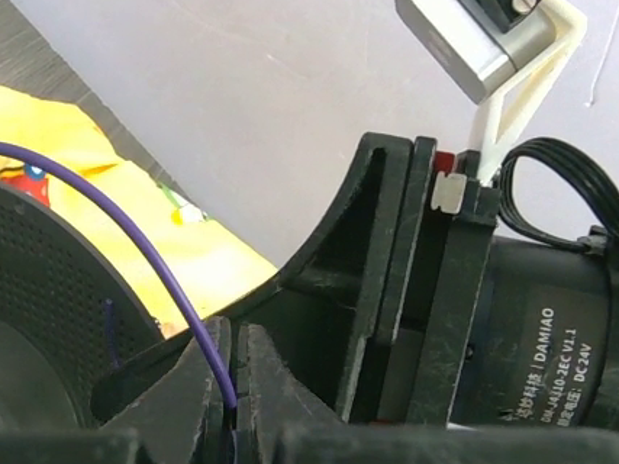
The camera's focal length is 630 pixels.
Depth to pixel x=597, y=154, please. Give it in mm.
Somewhere near 514 millimeters.

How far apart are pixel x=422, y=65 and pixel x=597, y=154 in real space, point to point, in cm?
15.3 centimeters

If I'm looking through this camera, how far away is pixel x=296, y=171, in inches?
22.7 inches.

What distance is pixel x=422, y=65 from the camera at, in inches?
I'd estimate 19.8 inches.

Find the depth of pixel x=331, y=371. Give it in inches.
Close to 6.5 inches.

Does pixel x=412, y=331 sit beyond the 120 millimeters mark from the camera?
yes

